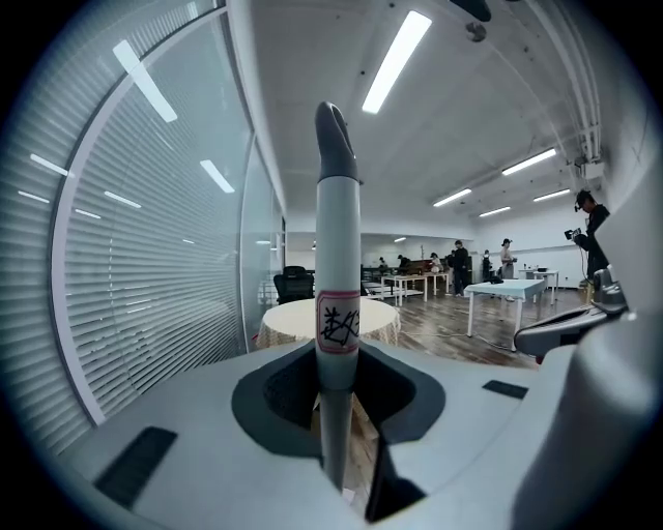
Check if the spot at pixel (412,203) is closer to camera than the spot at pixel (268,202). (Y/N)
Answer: N
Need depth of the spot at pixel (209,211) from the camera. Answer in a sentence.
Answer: The photo places the spot at pixel (209,211) at a depth of 70 cm.
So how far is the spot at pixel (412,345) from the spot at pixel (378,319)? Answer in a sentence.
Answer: Between the spot at pixel (412,345) and the spot at pixel (378,319), the distance is 143 cm.
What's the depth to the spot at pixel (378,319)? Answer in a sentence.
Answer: The distance between the lens and the spot at pixel (378,319) is 93 cm.
